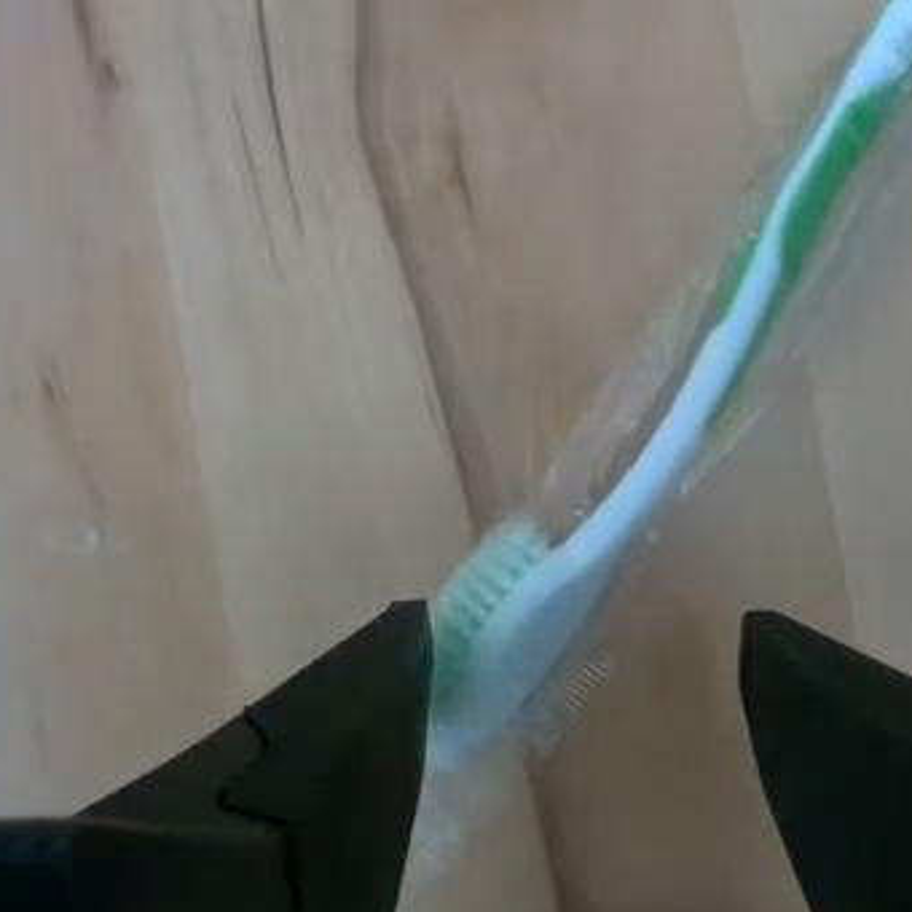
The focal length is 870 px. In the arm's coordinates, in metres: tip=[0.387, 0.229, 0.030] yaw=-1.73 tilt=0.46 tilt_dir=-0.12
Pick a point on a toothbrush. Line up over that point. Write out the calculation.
Toothbrush: at (521, 591)
Spot straight below the gripper: (583, 638)
Gap right in the image: about -0.008 m
Gap up in the image: about 0.007 m
Image right, in the arm's axes = (cos(yaw), sin(yaw)) = (cos(-1.73), sin(-1.73)) = (-0.159, -0.987)
Image up, in the arm's axes = (-sin(yaw), cos(yaw)) = (0.987, -0.159)
Move = gap right * image right + gap up * image up = -0.008 * (-0.159, -0.987) + 0.007 * (0.987, -0.159) = (0.008, 0.007) m
Target = tip + move = (0.387, 0.229) + (0.008, 0.007) = (0.395, 0.236) m
Distance to move = sqrt(0.008^2 + 0.007^2) = 0.011 m
Already lined up (within 0.02 m)? 0.011 < 0.02, so yes
